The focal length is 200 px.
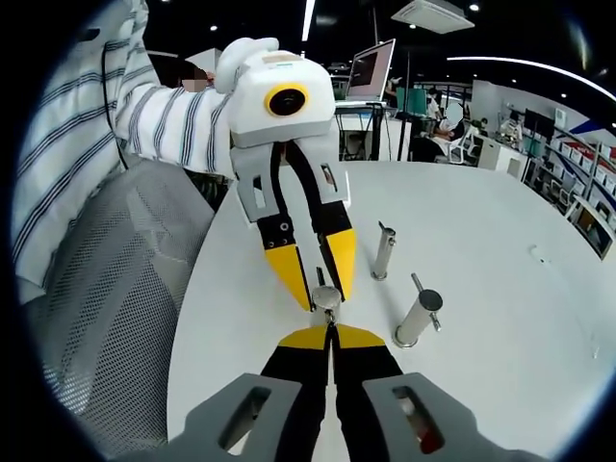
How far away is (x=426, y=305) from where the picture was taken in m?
0.12

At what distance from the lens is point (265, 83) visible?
0.293 ft

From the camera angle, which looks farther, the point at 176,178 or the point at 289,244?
the point at 176,178

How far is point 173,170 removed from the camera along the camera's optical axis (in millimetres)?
277

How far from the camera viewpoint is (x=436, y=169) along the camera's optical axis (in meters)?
0.54

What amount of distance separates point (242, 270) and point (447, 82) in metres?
6.09

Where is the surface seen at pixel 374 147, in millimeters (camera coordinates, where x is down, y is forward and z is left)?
(-370, 787, -225)

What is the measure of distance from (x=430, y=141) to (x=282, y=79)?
259.4 cm

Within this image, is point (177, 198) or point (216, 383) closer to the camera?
point (216, 383)

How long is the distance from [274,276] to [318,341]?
0.480ft

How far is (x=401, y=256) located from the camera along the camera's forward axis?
0.25m

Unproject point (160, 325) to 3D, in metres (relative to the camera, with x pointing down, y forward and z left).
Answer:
(0.109, 0.168, 0.193)

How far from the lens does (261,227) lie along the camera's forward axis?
0.426 feet

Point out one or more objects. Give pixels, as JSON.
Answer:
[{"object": "thin cotter pin", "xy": [329, 316]}]

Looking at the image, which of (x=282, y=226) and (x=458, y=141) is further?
(x=458, y=141)

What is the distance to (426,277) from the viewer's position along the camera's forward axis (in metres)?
0.22

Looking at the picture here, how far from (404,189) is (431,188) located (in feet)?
0.26

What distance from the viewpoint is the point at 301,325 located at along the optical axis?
177 mm
